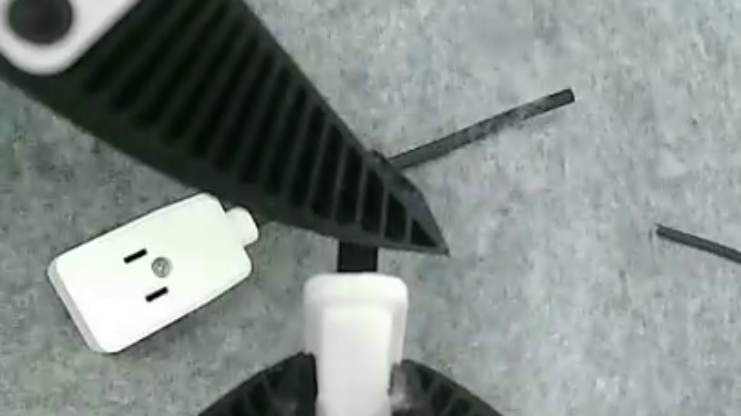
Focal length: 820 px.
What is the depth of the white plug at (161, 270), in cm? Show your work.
Physical span ~ 2.9 cm
Opposite edges: (136, 219), (183, 314)
Apparent span = sqrt((183 - 136)**2 + (314 - 219)**2) = 106 px
Depth = focal length * physical span / apparent span = 820 * 2.9 / 106 = 22.4 cm
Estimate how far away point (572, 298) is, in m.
0.319
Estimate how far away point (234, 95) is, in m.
0.097
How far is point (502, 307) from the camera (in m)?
0.304
